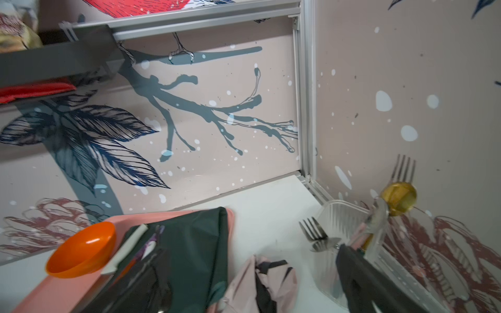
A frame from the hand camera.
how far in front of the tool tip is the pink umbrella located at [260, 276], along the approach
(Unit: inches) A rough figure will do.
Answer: ~4in
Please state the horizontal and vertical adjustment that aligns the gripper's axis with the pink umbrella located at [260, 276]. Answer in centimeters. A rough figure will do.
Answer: right by 1cm, down by 17cm
